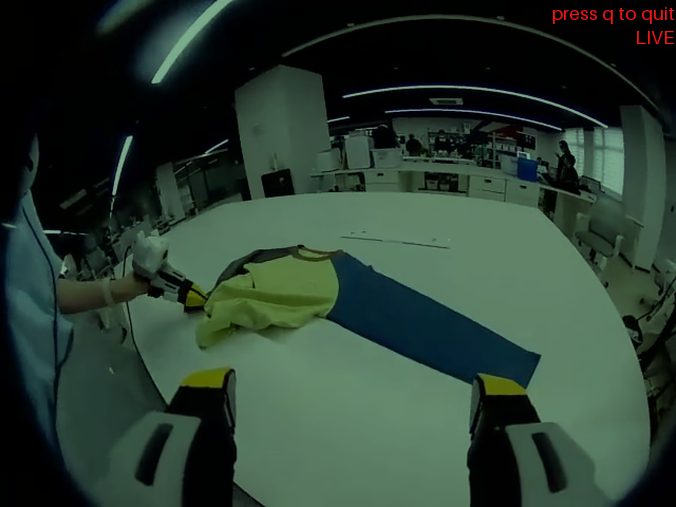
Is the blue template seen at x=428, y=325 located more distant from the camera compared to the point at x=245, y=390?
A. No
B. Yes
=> B
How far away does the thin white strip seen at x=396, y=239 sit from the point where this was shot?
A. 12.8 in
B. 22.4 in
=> B
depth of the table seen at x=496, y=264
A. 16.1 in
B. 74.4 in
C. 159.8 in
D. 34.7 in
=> A
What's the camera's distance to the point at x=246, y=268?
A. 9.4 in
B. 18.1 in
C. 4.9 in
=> B
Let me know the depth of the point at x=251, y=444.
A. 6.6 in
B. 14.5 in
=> A
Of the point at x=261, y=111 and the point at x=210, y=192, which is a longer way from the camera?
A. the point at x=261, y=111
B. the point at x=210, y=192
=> B
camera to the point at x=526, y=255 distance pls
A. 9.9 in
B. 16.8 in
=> B
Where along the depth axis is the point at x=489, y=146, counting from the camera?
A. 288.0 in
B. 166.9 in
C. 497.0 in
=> B
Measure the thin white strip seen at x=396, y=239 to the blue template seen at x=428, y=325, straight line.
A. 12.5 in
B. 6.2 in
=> A
